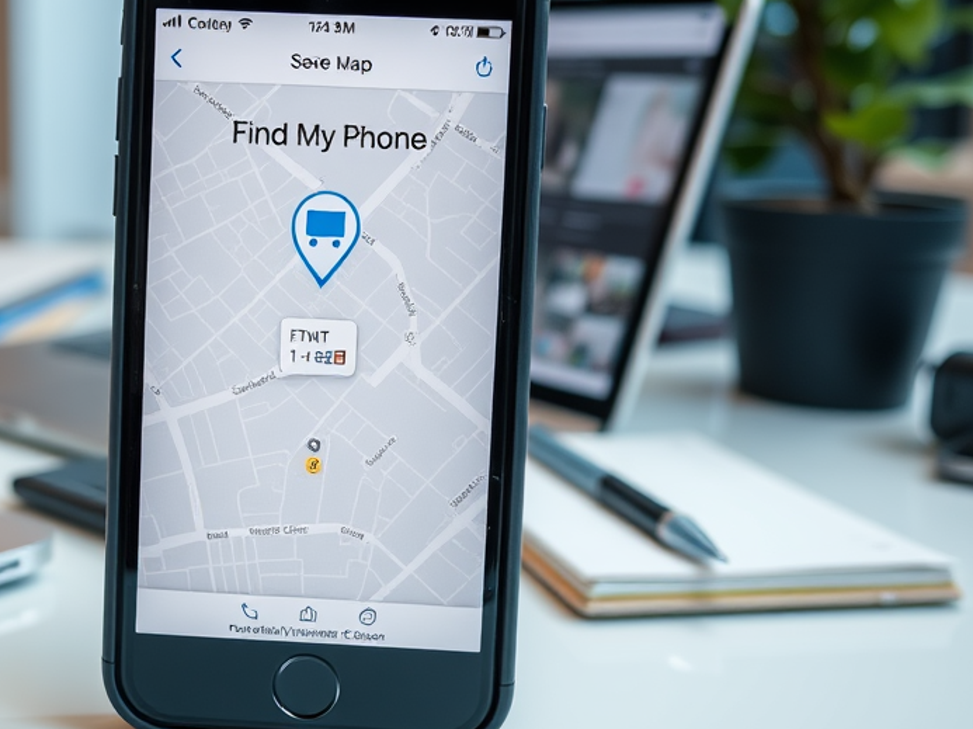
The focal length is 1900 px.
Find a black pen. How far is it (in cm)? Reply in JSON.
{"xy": [622, 497], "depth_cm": 40.8}
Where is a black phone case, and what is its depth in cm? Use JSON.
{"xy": [523, 313], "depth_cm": 32.9}
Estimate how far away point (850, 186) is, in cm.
55.0
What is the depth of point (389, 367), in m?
0.33
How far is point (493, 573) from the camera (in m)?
0.33
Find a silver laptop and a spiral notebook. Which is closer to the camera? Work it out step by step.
Silver laptop: pixel (586, 231), depth ≈ 53.1 cm
Spiral notebook: pixel (737, 520), depth ≈ 40.8 cm
Comparison: 40.8 < 53.1
Closer to the camera: spiral notebook
